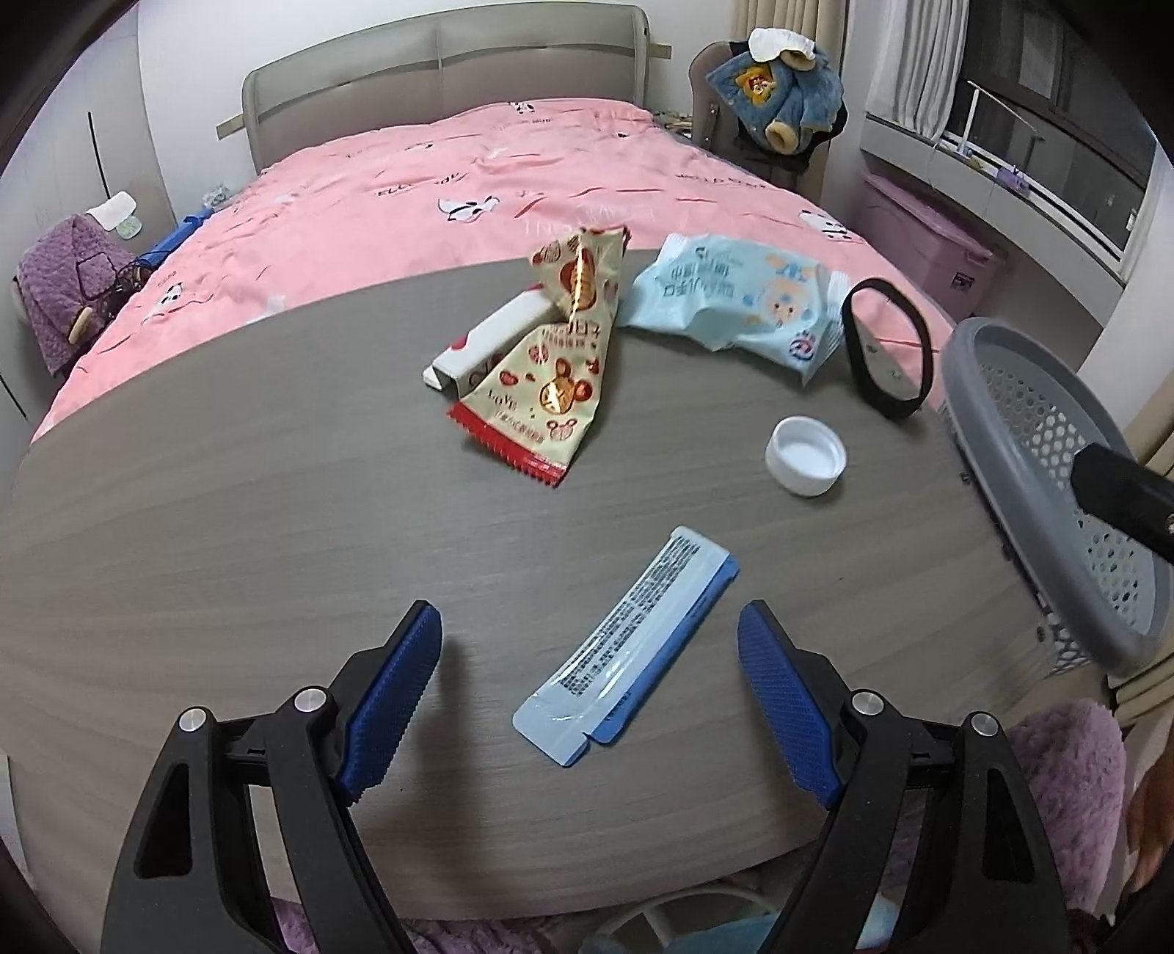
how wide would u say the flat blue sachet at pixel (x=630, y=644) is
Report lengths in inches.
0.9 in.
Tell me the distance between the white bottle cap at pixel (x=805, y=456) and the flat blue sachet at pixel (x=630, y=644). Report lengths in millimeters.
97 mm.
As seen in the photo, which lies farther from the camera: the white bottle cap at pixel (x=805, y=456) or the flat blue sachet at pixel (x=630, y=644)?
The white bottle cap.
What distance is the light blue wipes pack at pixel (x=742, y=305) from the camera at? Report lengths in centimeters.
18.1 cm.
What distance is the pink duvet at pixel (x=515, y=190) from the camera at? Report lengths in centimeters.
49.3 cm.
